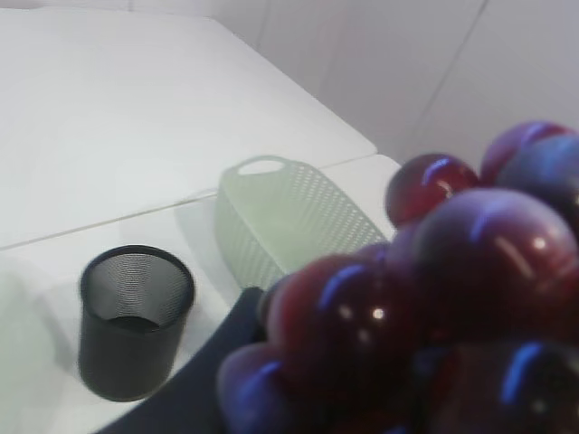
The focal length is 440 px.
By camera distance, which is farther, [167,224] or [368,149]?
[368,149]

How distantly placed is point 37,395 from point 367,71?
1.30m

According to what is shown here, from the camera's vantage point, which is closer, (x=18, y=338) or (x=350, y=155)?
(x=18, y=338)

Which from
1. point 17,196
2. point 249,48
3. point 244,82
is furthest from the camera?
point 249,48

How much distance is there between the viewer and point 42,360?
0.37 metres

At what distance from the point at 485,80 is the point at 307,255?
867mm

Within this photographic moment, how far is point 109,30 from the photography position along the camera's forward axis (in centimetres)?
88.6

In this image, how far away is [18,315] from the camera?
1.288ft

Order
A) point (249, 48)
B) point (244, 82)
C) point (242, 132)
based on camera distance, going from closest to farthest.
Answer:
point (242, 132)
point (244, 82)
point (249, 48)

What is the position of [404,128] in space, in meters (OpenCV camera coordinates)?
(0.355, -0.227, 1.382)

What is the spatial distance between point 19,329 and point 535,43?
116.8 centimetres

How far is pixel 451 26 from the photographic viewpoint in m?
1.21

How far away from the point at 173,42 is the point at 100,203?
0.54 meters

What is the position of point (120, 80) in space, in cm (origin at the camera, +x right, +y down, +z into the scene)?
(-28.6, -20.6, 75.7)

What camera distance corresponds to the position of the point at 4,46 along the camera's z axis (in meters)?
0.71

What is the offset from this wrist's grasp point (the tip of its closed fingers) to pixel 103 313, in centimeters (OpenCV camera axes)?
(-16.0, 6.2, 25.9)

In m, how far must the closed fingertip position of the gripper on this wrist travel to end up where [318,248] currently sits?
0.46

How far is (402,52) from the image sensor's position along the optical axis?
4.356ft

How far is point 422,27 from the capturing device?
4.155 feet

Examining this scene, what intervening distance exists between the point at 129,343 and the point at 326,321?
0.28 m

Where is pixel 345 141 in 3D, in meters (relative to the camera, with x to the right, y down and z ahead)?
(0.107, -0.118, 0.867)

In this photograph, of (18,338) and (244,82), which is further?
(244,82)

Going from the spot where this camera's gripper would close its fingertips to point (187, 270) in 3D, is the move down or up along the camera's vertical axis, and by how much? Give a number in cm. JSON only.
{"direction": "down", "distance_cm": 2.4}

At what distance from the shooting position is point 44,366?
0.37m

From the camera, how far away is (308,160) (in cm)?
76.4

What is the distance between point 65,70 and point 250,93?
32.4cm

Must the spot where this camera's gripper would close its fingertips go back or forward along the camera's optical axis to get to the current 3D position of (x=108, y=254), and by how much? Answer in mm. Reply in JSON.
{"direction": "forward", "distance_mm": 231}
